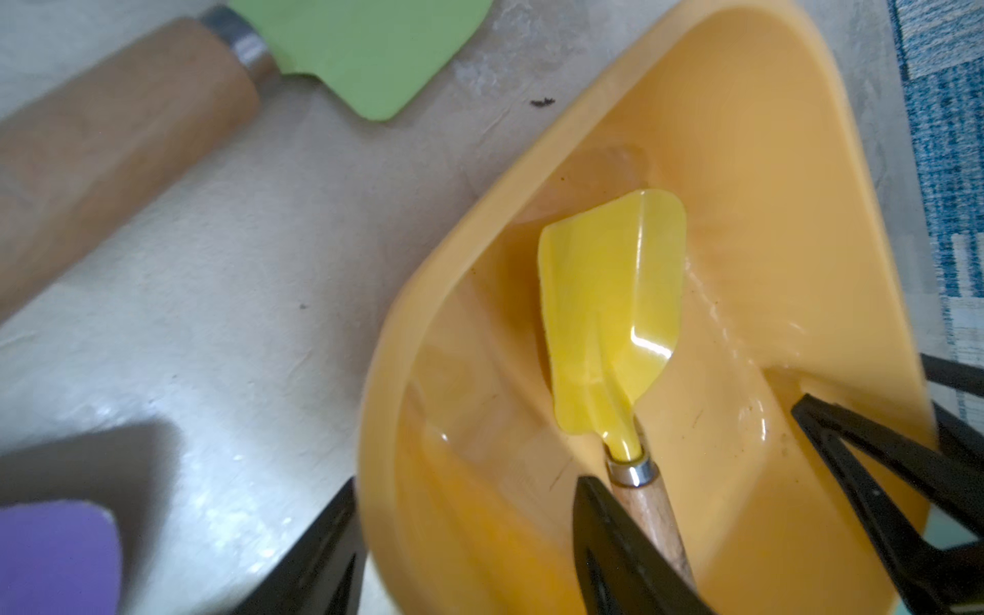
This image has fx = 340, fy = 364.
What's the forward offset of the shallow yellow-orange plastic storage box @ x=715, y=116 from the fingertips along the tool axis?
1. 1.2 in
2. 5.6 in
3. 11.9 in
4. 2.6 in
4
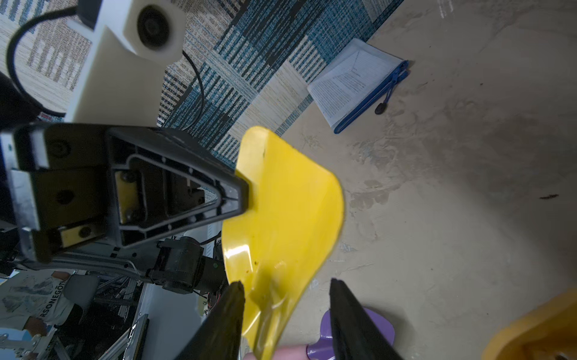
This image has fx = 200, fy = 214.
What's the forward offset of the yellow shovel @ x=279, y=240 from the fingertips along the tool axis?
0.3 in
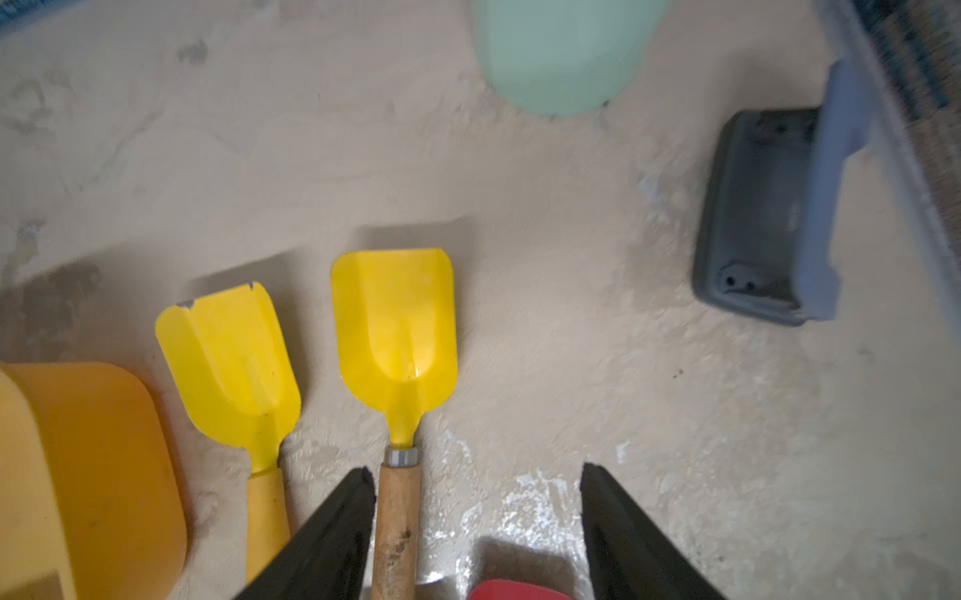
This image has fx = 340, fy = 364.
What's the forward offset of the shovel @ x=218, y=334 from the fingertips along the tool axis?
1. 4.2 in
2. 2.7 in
1
